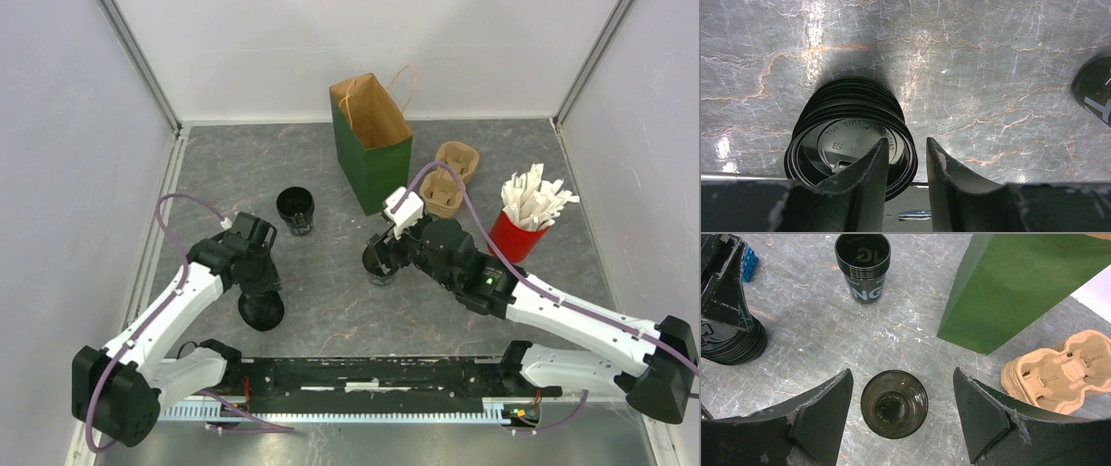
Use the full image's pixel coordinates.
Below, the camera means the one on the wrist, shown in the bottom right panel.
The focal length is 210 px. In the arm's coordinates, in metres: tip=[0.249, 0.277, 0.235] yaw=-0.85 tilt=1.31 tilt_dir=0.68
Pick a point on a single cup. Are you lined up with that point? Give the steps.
Single cup: pixel (894, 403)
Where the gripper would land if lowered straight down: (886, 413)
Gap right in the picture ≈ 0.012 m
Gap up in the picture ≈ 0.018 m
Picture right, in the arm's axes = (cos(yaw), sin(yaw)) = (cos(-0.85), sin(-0.85)) = (0.660, -0.751)
Picture up, in the arm's axes = (-sin(yaw), cos(yaw)) = (0.751, 0.660)
Move = gap right × picture right + gap up × picture up = 0.012 × (0.660, -0.751) + 0.018 × (0.751, 0.660) = (0.021, 0.003) m
Target = tip + move = (0.249, 0.277) + (0.021, 0.003) = (0.270, 0.280) m
Length of the move = √(0.021² + 0.003²) = 0.021 m
Lined up (within 0.02 m)? 0.021 ≥ 0.02, so no
